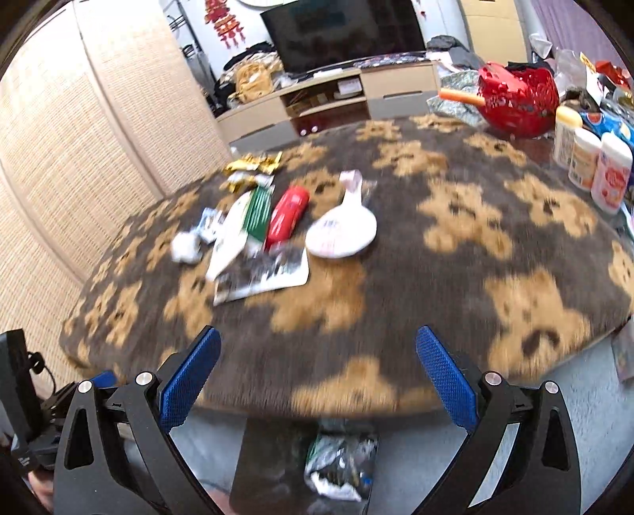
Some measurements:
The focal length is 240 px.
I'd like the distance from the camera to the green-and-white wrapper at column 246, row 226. The depth is 0.233 metres.
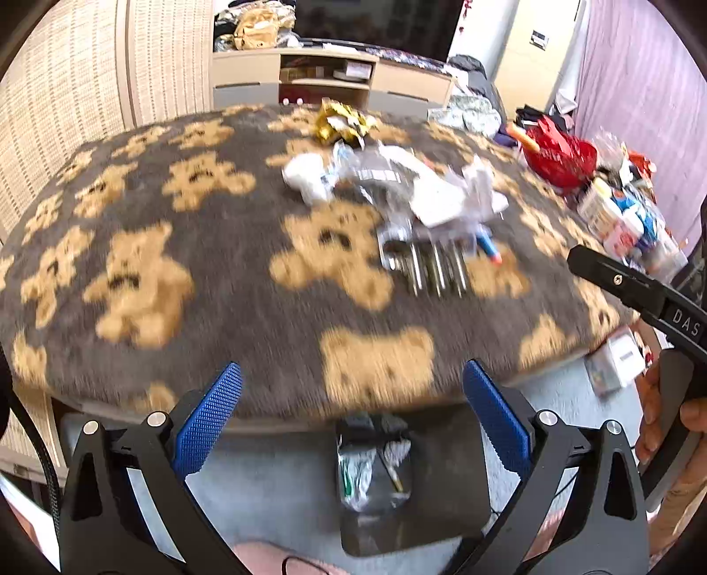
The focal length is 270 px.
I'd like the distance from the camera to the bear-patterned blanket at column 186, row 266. The depth is 0.190 metres.
